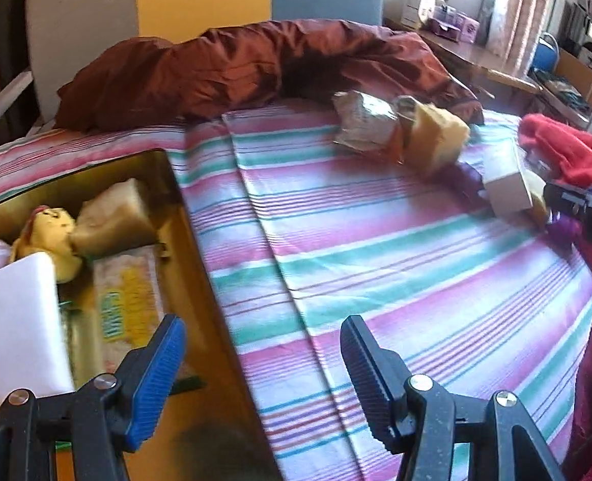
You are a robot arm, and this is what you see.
Question: The striped cloth at pixel (371,248) to the gold tray at pixel (214,314), how far, in m? Just the number.
Answer: 0.141

Question: What's the camera depth reading for the striped cloth at pixel (371,248), in m? Just the number.
Answer: 0.264

Question: the camera and the gold tray at pixel (214,314) less than 0.5 meters apart? Return a boolean.
Answer: true

Question: Between the surface at (520,149) and the surface at (502,153), which is at greater depth?
Answer: surface at (520,149)

Question: what is distance of the surface at (436,39) to the camera
Answer in m. Just the number.
Answer: 0.894

